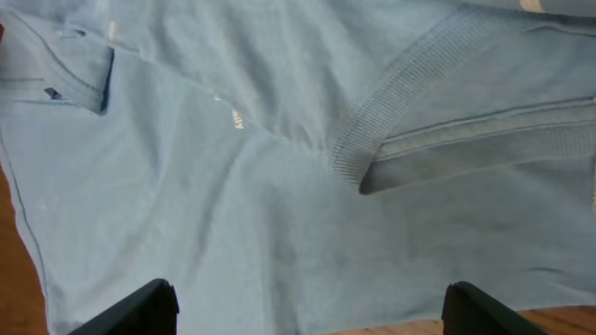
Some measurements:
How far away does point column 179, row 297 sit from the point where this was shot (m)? 0.28 m
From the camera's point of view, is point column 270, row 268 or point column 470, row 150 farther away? point column 270, row 268
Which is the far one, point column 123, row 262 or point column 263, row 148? point column 123, row 262
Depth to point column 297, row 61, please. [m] 0.21 m
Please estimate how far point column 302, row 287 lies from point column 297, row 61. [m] 0.13 m
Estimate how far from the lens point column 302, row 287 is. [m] 0.23 m
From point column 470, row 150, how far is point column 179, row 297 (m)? 0.22 m
